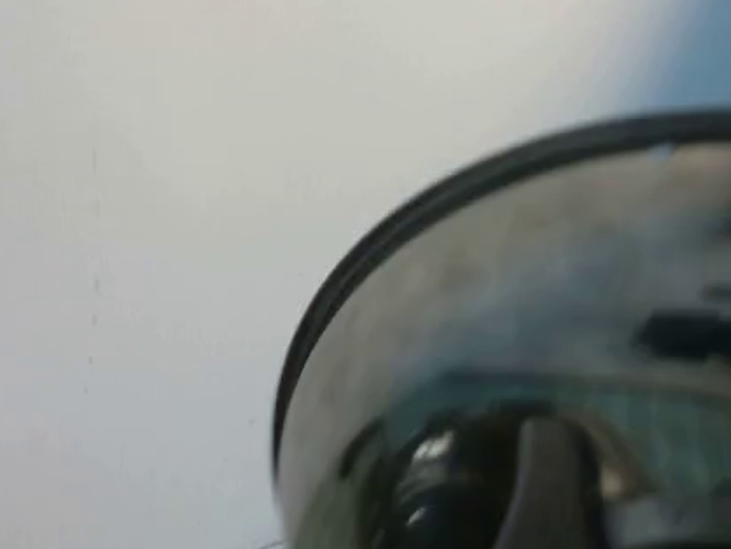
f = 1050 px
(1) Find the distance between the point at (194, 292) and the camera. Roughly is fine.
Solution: About 52 cm.
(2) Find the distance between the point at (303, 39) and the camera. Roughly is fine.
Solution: About 48 cm.
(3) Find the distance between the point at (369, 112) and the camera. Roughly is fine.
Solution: About 55 cm.
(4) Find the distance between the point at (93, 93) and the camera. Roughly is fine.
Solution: About 41 cm.
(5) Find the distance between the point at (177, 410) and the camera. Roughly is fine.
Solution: About 56 cm.
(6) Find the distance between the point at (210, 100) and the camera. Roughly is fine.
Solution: About 46 cm.
